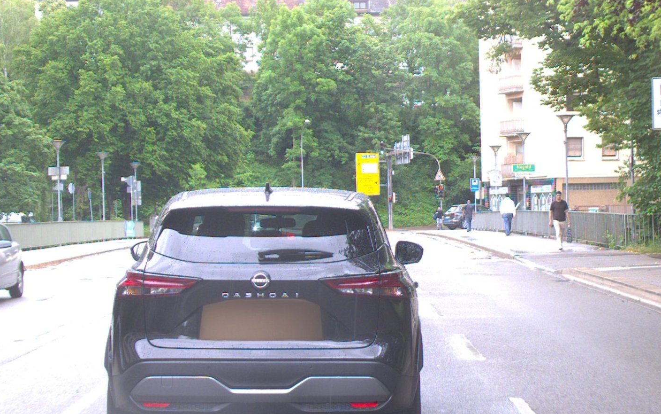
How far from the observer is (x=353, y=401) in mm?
8457

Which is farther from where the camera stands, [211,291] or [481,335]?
[481,335]

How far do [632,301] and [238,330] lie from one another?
16637 millimetres

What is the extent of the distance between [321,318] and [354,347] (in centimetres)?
26

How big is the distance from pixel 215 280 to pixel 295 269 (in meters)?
0.42

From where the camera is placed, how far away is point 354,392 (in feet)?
27.7

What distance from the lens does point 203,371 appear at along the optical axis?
852 cm

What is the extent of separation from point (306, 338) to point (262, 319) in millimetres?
250

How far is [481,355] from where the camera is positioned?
51.9 ft

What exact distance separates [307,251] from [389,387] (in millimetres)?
833

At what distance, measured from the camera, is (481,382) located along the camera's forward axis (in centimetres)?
1356

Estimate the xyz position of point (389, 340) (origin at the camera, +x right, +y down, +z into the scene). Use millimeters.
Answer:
(310, 703, 8507)

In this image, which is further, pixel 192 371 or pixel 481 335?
pixel 481 335

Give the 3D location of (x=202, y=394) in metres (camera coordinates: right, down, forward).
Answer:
(-0.67, 0.97, 8.43)

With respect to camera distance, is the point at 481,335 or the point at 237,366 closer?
the point at 237,366

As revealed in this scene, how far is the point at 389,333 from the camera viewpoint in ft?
28.1

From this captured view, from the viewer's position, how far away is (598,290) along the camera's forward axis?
27.0 metres

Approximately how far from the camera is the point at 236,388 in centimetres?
846

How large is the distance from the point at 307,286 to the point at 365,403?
0.68 m

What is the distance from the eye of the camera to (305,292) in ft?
27.7

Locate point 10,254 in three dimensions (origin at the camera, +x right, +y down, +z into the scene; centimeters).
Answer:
(-540, 80, 2720)
